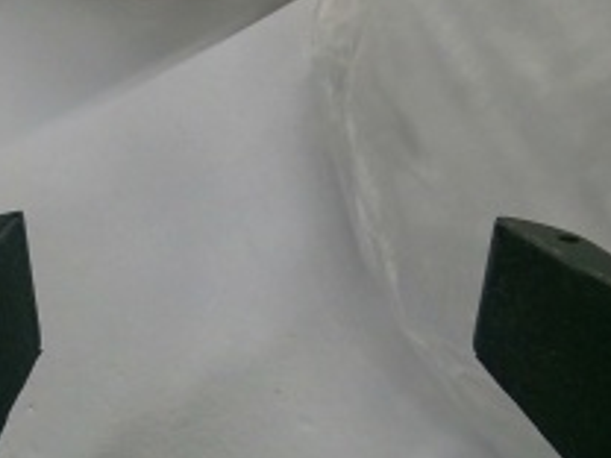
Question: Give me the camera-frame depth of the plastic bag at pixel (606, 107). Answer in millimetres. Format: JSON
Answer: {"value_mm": 219}

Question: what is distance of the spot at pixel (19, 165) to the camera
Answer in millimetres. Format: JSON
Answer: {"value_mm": 177}

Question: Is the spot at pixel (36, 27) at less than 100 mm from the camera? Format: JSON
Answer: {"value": false}

